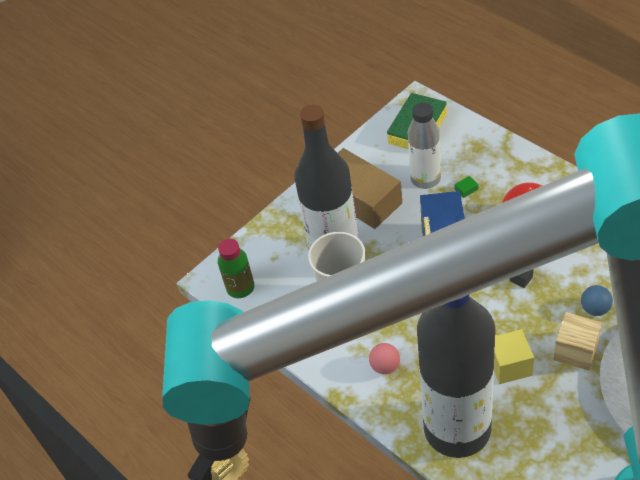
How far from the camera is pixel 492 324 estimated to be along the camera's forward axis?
43.88 inches

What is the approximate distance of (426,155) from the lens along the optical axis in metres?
1.508

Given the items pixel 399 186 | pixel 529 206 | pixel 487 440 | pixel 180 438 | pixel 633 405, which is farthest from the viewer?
pixel 180 438

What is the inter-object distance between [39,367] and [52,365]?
1.33 inches

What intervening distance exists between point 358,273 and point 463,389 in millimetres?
396

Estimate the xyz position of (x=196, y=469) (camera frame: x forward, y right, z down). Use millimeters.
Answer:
(978, -121, 226)

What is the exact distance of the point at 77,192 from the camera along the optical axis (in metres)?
2.902

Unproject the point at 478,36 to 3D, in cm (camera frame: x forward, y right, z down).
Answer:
(312.8, 49.8, -64.0)

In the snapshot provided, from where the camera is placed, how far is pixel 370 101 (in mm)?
3000

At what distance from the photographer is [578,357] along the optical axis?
1.319 meters

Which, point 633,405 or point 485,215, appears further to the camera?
point 633,405

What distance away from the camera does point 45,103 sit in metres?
3.164

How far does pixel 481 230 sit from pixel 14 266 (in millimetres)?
2217

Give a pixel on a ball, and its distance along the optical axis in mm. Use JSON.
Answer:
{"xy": [384, 358], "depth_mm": 1335}

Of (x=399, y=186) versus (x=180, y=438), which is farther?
(x=180, y=438)

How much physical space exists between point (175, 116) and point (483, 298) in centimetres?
182.6

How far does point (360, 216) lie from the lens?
1533 millimetres

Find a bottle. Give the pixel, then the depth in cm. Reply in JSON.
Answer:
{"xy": [323, 182], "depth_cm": 132.8}

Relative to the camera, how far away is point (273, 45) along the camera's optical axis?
3.214m
